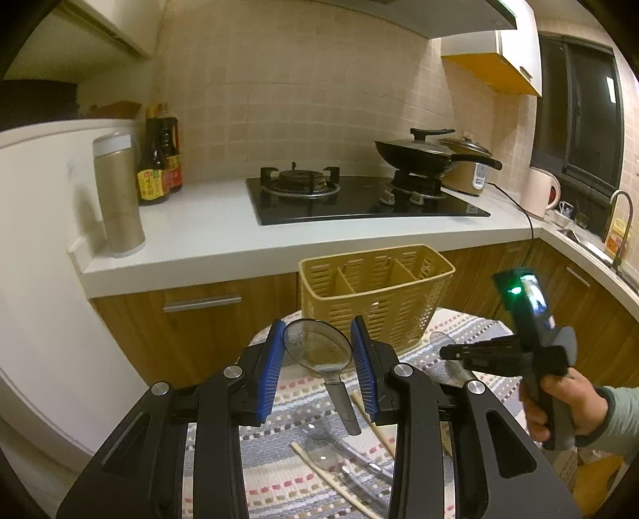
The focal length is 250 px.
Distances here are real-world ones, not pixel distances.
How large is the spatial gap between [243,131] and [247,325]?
664 mm

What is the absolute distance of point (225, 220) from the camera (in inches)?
17.45

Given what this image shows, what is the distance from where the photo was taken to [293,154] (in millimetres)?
844

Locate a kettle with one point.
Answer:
(540, 194)

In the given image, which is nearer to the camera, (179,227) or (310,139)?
(179,227)

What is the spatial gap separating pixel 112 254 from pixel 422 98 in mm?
1240

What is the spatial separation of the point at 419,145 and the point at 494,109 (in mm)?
1030

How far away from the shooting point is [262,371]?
8.0cm

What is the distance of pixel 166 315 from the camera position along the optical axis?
364mm

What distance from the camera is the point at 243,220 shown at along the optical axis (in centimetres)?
44.5

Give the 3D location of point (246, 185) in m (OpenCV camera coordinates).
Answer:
(-0.220, -0.239, 0.692)

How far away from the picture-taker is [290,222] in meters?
0.445

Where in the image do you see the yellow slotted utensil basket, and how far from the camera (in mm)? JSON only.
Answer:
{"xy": [375, 292], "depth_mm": 231}

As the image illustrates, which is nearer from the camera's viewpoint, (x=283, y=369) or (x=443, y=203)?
(x=283, y=369)

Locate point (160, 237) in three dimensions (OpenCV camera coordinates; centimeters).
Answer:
(-28.5, -4.8, 37.2)

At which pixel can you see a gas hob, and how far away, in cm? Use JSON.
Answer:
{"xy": [359, 200], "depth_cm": 58.5}

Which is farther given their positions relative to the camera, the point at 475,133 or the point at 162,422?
the point at 475,133

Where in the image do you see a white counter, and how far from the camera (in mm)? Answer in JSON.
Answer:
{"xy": [207, 240], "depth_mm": 371}

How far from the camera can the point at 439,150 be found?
2.016 feet

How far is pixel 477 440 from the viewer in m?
0.042

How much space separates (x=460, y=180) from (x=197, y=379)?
1.177 metres

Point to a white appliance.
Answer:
(40,260)

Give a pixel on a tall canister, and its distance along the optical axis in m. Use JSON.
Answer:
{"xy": [118, 200], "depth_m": 0.269}
